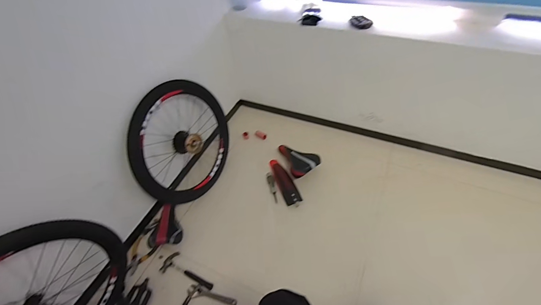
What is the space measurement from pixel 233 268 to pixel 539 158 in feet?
4.840

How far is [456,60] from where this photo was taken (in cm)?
118.5

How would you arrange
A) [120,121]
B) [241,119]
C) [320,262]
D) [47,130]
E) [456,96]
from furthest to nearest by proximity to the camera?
[241,119]
[456,96]
[320,262]
[120,121]
[47,130]

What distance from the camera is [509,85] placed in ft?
3.850

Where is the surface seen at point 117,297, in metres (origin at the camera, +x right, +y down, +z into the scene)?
(-0.569, 0.537, 1.022)

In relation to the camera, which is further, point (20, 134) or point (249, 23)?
point (249, 23)

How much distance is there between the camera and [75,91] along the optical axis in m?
0.803

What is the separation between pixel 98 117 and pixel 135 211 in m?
0.426

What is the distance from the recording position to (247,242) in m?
1.160

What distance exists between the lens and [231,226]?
47.55 inches

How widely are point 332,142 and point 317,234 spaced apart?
535 mm

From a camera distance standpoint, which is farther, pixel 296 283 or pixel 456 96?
pixel 456 96

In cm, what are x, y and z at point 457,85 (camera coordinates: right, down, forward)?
(84.3, -30.4, 124.4)

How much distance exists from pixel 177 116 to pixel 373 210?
93.6cm

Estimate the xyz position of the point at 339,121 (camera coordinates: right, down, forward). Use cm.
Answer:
(38.9, -17.2, 154.5)

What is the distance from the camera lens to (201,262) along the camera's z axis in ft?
3.618

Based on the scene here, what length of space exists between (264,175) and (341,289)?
24.19 inches

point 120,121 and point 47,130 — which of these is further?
point 120,121

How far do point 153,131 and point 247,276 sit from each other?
668mm

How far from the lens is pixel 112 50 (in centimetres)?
91.7

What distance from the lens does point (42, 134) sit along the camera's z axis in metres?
0.715

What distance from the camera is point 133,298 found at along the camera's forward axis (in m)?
1.019

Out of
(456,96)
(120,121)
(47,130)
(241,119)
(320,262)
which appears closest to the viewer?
(47,130)
